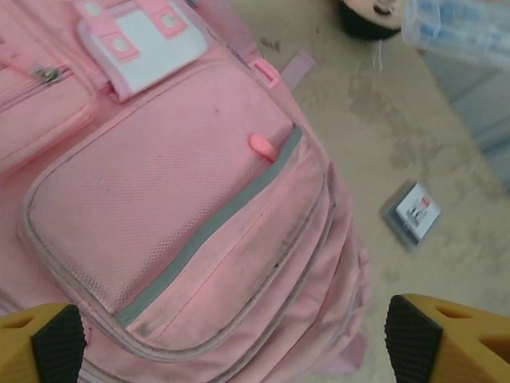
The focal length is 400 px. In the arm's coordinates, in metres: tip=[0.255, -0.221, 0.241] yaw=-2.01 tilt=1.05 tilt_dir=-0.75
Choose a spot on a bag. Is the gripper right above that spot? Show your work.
Bag: at (160, 194)
Spot straight below the gripper: (95, 360)
Gap right in the picture ≈ 0.023 m
Gap up in the picture ≈ 0.098 m
Picture right, in the arm's axes = (cos(yaw), sin(yaw)) = (cos(-2.01), sin(-2.01)) = (-0.425, -0.905)
Picture up, in the arm's axes = (-sin(yaw), cos(yaw)) = (0.905, -0.425)
Move = gap right × picture right + gap up × picture up = 0.023 × (-0.425, -0.905) + 0.098 × (0.905, -0.425) = (0.079, -0.062) m
Target = tip + move = (0.255, -0.221) + (0.079, -0.062) = (0.334, -0.283) m
Distance to move = √(0.079² + (-0.062)²) = 0.100 m
Lined up (within 0.02 m)? 0.100 ≥ 0.02, so no
